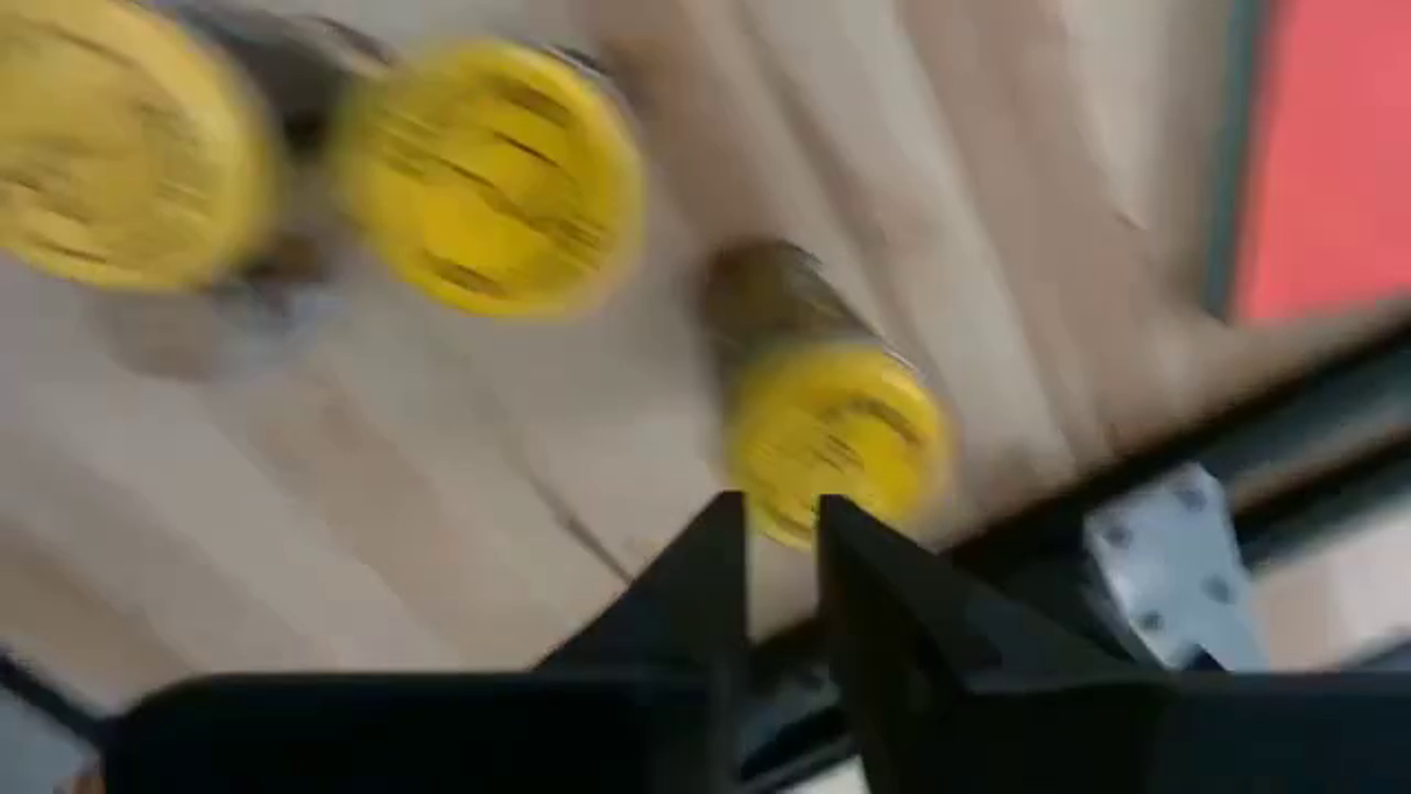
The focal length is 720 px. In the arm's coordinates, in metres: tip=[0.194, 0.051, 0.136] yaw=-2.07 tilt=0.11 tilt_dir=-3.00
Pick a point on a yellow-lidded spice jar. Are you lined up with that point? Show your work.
Yellow-lidded spice jar: at (834, 420)
Going straight down, the gripper lands at: (753, 392)
Offset right in the picture ≈ 0.017 m
Offset up in the picture ≈ -0.004 m
Picture right, in the arm's axes = (cos(yaw), sin(yaw)) = (cos(-2.07), sin(-2.07)) = (-0.479, -0.878)
Picture up, in the arm's axes = (-sin(yaw), cos(yaw)) = (0.878, -0.479)
Move = offset right × picture right + offset up × picture up = 0.017 × (-0.479, -0.878) + (-0.004) × (0.878, -0.479) = (-0.012, -0.013) m
Target = tip + move = (0.194, 0.051) + (-0.012, -0.013) = (0.182, 0.038) m
Distance to move = √((-0.012)² + (-0.013)²) = 0.018 m
Lined up (within 0.02 m)? 0.018 < 0.02, so yes
